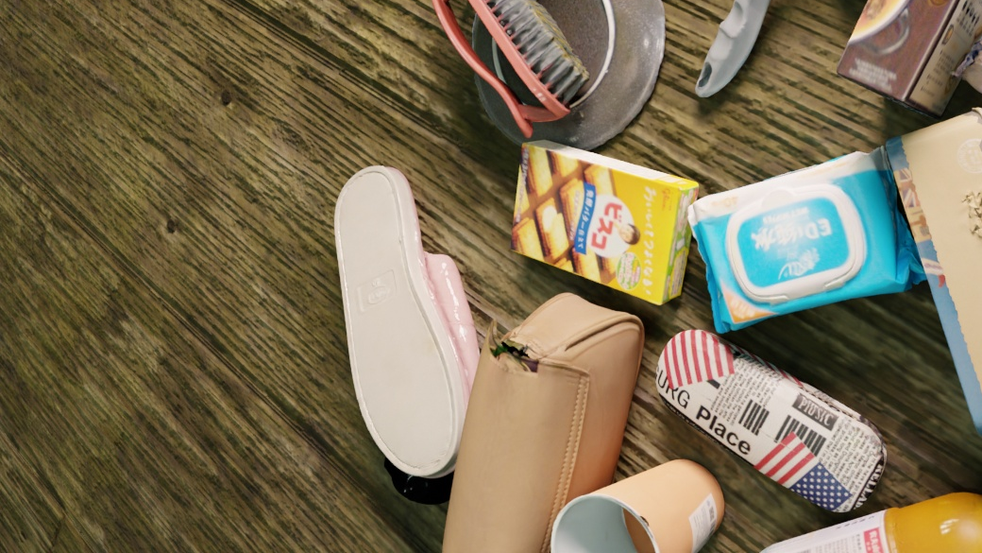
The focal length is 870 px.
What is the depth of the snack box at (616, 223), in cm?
63.5
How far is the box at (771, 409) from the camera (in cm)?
58.0
